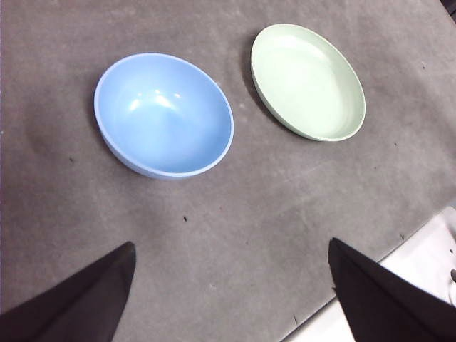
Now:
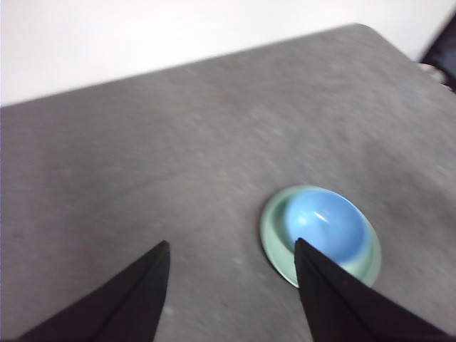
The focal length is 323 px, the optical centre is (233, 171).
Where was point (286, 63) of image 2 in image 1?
out of view
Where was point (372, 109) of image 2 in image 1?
out of view
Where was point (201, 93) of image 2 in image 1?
out of view
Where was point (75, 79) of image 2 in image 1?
out of view
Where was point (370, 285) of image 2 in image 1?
[349, 141]
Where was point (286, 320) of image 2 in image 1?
[263, 150]
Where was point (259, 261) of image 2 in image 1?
[241, 88]
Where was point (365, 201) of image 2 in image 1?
[355, 68]
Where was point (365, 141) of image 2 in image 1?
[361, 15]
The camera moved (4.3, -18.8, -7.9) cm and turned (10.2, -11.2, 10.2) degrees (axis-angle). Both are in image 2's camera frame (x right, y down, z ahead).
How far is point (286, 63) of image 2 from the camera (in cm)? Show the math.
Same point in image 1: out of view, so can't triangulate
Estimated depth ≈ 86.5 cm
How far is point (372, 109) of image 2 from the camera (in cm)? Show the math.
Same point in image 1: out of view, so can't triangulate
Estimated depth ≈ 81.2 cm
